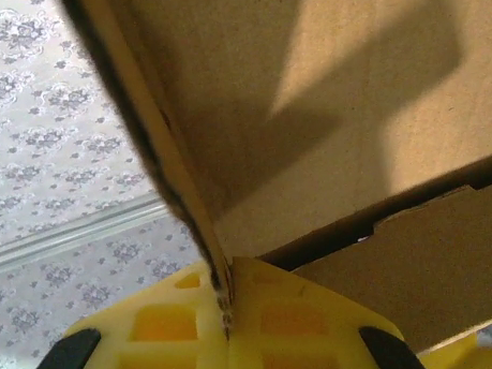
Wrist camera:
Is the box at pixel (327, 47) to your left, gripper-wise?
No.
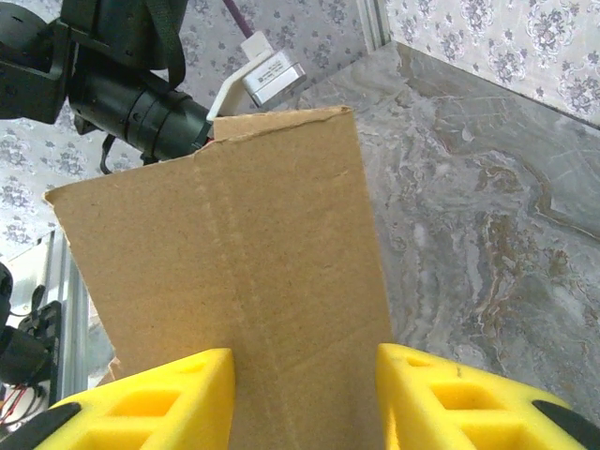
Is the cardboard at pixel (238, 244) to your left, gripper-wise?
Yes.
